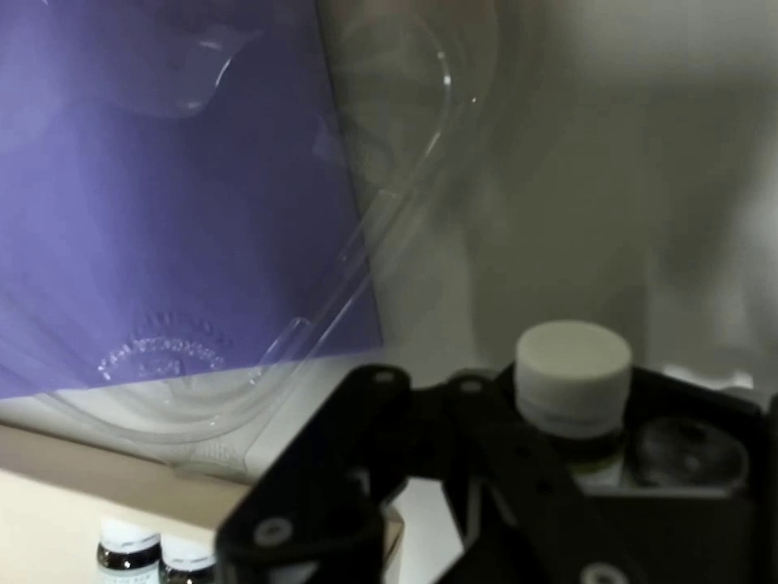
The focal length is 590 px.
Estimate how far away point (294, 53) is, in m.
0.170
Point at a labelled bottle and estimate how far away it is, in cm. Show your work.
Location: (571, 354)
Edge pixels: (516, 398), (625, 405)
Apparent size = √((625 − 516)² + (405 − 398)²) = 109 px
True size ≈ 2.3 cm
Depth = focal length × true size / apparent size = 590 × 2.3 / 109 = 12.4 cm
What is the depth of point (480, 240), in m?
0.170
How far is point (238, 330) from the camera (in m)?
0.194
